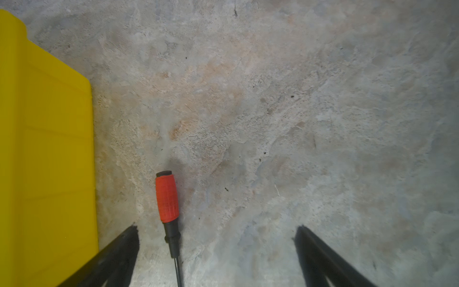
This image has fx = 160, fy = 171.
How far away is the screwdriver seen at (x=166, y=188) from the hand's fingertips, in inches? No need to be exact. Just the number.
3
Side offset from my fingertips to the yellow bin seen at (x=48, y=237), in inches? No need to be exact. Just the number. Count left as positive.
5
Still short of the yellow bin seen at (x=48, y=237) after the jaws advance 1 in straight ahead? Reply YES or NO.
NO
